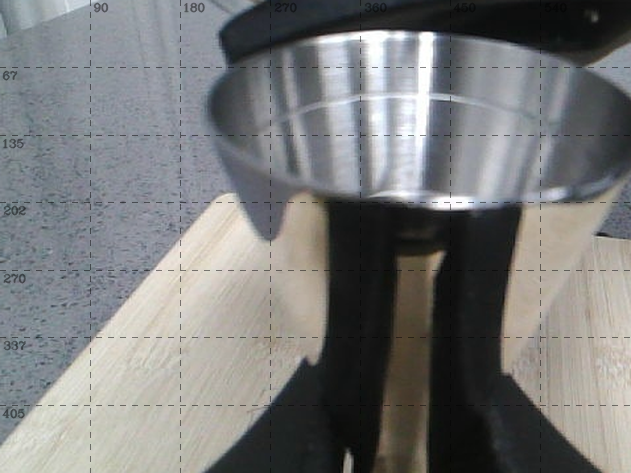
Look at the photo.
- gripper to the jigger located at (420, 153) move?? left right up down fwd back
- 0.3 cm right, 4.3 cm up, 0.2 cm back
